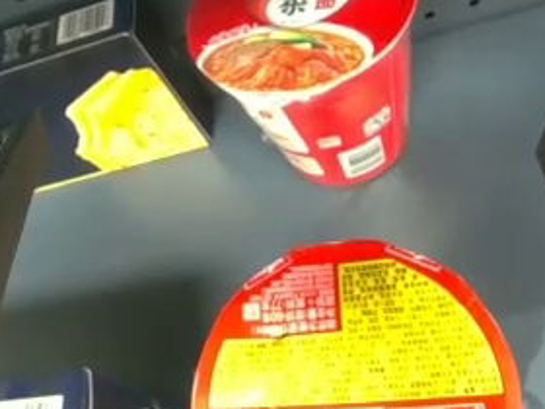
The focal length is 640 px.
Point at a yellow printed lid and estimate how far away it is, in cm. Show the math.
Location: (361, 392)
Edge pixels: (197, 369), (516, 369)
Size in pixels = 516 - 197 = 319 px
Physical size ≈ 9.4 cm
Distance from the camera = focal length * physical size / size in pixels = 640 * 9.4 / 319 = 18.9 cm
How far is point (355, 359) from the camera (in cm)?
18.9
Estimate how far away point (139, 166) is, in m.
0.40
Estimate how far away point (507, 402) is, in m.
0.17
